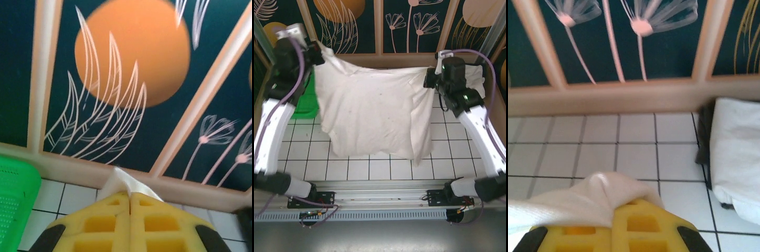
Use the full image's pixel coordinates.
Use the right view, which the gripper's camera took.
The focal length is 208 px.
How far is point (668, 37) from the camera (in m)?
0.414
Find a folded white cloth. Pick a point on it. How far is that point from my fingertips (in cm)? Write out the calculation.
Where the fingertips would meet: at (610, 204), depth ~ 9.3 cm
Folded white cloth: at (745, 158), depth ~ 37.0 cm
Ahead = object depth - fingertip depth = 37.0 - 9.3 = 27.7 cm
Right of the fingertips ~ 24.9 cm
Down from the fingertips ~ 2.0 cm
Distance = sqrt(ahead**2 + right**2 + down**2) = sqrt(27.7**2 + 24.9**2 + 2.0**2) = 37.3 cm
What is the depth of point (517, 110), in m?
0.629
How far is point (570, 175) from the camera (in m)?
0.503
